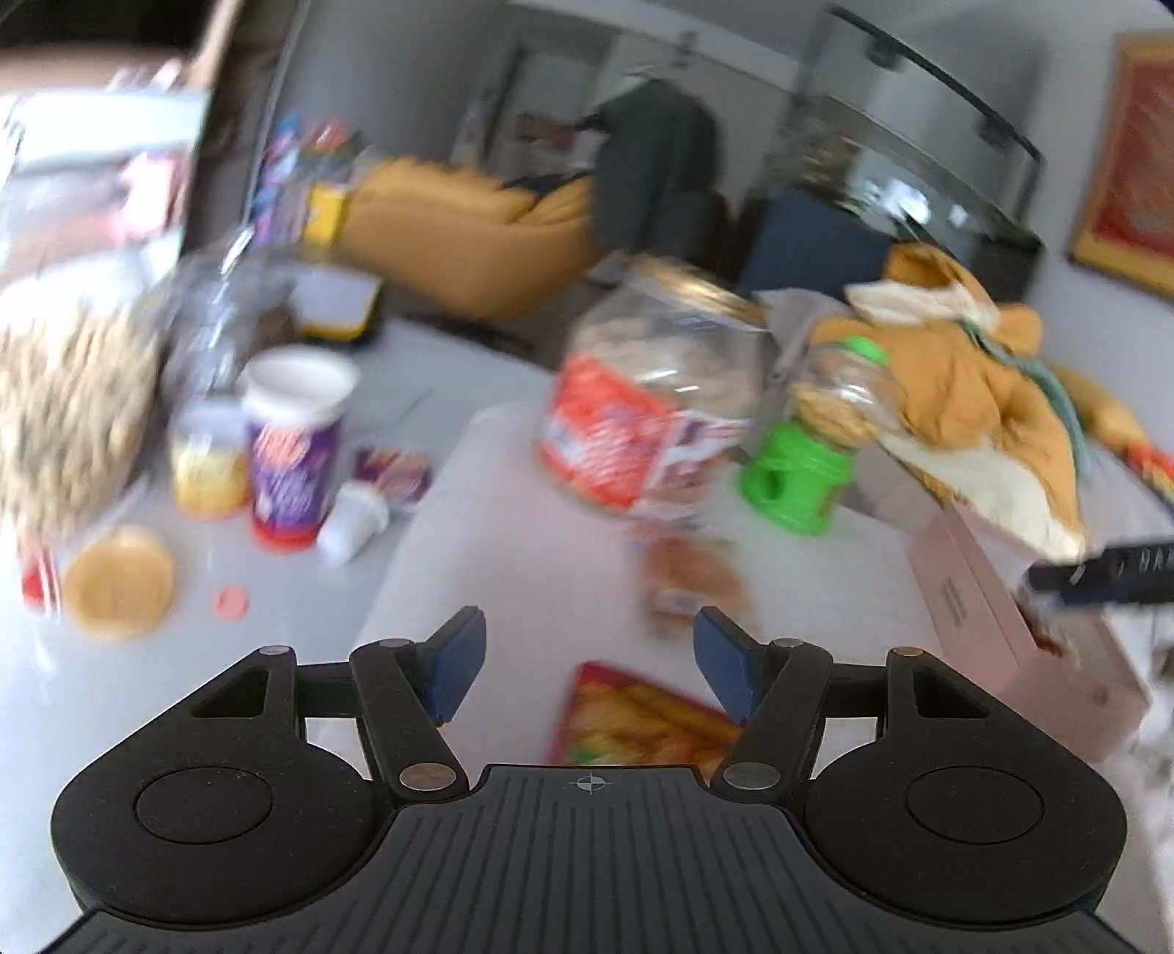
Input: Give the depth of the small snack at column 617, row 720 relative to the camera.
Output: In this image, the depth of the small snack at column 617, row 720 is roughly 18.8cm.
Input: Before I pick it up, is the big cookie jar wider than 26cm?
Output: no
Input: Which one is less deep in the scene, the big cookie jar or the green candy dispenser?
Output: Weighing the big cookie jar against the green candy dispenser for camera distance, the nearer is the big cookie jar.
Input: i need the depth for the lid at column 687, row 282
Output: The lid at column 687, row 282 sits 28.1cm from the camera.
